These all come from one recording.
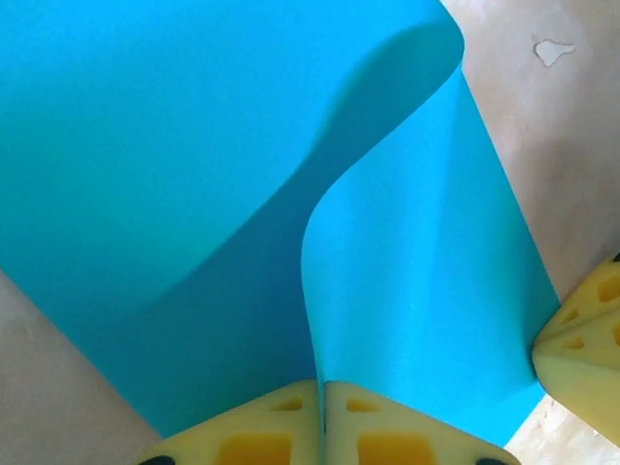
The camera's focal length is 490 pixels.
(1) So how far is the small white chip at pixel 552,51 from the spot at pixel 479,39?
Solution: 3 cm
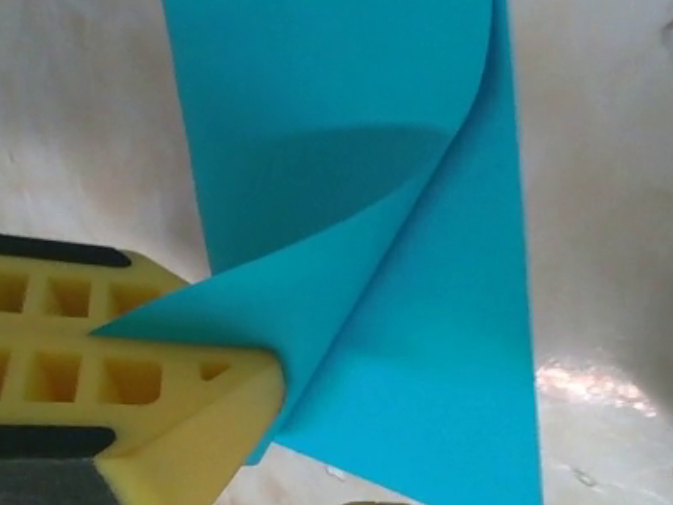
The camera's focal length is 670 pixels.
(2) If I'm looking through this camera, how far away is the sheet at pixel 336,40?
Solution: 13 cm
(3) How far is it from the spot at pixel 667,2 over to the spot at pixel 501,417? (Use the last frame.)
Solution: 7 cm
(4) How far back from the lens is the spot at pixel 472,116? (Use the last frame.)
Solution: 11 cm
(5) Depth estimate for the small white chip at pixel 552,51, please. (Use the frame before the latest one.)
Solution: 13 cm
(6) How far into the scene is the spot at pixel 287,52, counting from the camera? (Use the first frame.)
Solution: 9 cm
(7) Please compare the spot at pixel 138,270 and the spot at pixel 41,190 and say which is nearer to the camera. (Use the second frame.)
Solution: The spot at pixel 138,270
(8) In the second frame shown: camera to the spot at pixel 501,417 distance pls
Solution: 12 cm
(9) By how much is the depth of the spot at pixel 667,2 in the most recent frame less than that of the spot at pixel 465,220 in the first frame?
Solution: 3 cm
